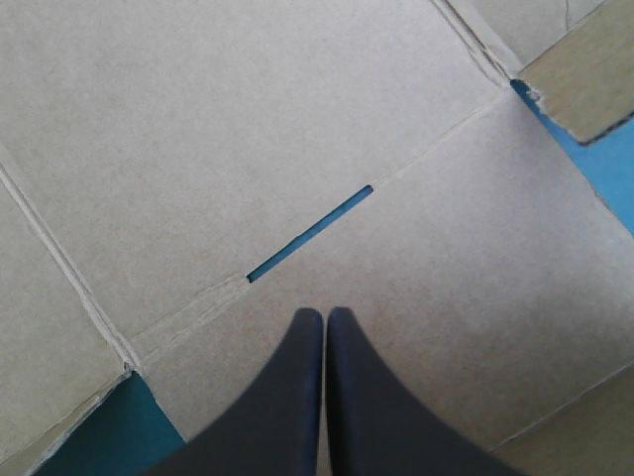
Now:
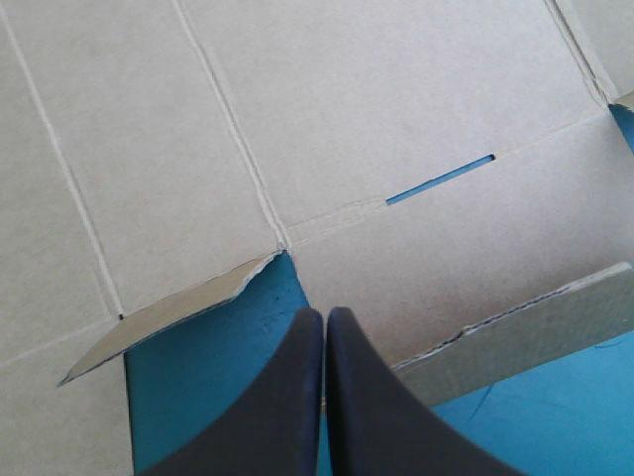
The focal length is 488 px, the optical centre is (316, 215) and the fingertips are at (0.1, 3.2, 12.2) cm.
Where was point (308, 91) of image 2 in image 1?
[116, 150]
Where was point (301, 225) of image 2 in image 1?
[147, 333]
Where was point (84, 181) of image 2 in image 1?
out of view
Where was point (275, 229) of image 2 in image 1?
[115, 345]
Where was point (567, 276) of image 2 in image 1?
[502, 334]
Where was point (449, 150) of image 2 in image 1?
[312, 191]
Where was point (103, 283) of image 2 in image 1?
out of view
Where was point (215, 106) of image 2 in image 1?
[5, 198]
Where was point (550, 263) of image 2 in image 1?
[476, 319]
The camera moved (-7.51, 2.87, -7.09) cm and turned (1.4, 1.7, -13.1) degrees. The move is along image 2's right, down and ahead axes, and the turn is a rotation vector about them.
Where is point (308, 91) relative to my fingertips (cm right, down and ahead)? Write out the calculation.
Match in image 1: (116, 150)
Lens distortion: small
With the camera's turn undone = (116, 150) rotated by (-1.4, -1.7, 13.1) degrees = (119, 116)
Parallax in x = 119 - 308 = -189 px
Pixels from centre = 119 - 316 = -197 px
Depth = (focal length · move right - pixels from centre · move ahead) / parallax = (488 · (-7.51) - (-197) · (-7.09)) / (-189) = (-3664.88 - 1396.73) / (-189) = -5061.61 / (-189) = 26.8 cm
Right of the camera = (x - centre x) · depth / focal length = (308 - 316) · 26.8 / 488 = -0.4 cm
Down from the camera = (y - centre y) · depth / focal length = (91 - 215) · 26.8 / 488 = -6.8 cm
From the fingertips = (right, down, depth) - fingertips = (-0.4, -6.8, 26.8) - (0.1, 3.2, 12.2) = (-0.5, -10.0, 14.6) cm
Between the fingers? no
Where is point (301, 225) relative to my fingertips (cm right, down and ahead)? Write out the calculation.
Match in image 1: (147, 333)
Lens distortion: small
With the camera's turn undone = (147, 333) rotated by (-1.4, -1.7, 13.1) degrees = (106, 303)
Parallax in x = 106 - 301 = -195 px
Pixels from centre = 106 - 316 = -210 px
Depth = (focal length · move right - pixels from centre · move ahead) / parallax = (488 · (-7.51) - (-210) · (-7.09)) / (-195) = (-3664.88 - 1488.9) / (-195) = -5153.78 / (-195) = 26.4 cm
Right of the camera = (x - centre x) · depth / focal length = (301 - 316) · 26.4 / 488 = -0.8 cm
Down from the camera = (y - centre y) · depth / focal length = (225 - 215) · 26.4 / 488 = 0.5 cm
From the fingertips = (right, down, depth) - fingertips = (-0.8, 0.5, 26.4) - (0.1, 3.2, 12.2) = (-0.9, -2.7, 14.2) cm
Between the fingers? no
